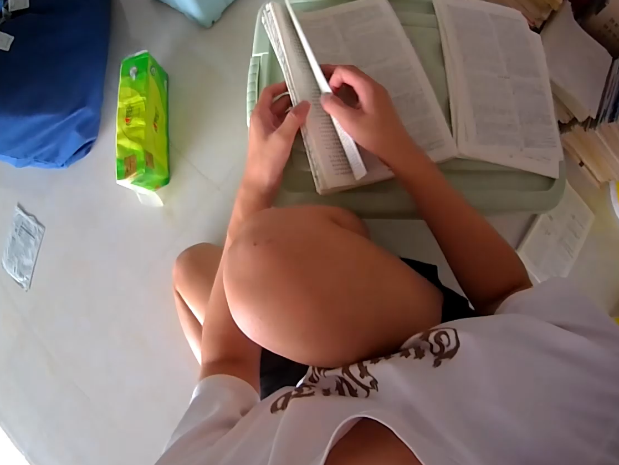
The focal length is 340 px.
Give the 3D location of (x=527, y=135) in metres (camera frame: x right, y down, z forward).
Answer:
(0.363, -0.149, 0.461)

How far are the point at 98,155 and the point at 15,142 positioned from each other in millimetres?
272

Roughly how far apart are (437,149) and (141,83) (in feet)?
2.26

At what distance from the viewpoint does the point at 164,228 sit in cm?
81.7

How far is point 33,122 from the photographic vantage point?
0.59m

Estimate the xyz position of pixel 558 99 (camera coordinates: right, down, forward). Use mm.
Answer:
(690, -341, 693)

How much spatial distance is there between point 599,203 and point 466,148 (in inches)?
31.82

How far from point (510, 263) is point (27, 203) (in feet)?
4.21

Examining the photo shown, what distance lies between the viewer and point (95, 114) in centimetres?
75.9

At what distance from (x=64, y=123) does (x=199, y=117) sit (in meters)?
0.39

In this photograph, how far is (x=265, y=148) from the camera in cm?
40.6

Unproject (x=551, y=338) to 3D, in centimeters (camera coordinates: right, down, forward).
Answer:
(20.0, 9.2, 21.9)

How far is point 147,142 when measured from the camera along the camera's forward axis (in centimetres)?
70.9

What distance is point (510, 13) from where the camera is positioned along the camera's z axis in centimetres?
47.5

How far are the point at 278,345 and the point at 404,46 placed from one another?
0.45 meters

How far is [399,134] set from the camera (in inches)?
14.60

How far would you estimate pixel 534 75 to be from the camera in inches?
18.79

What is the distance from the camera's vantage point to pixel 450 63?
1.522 ft
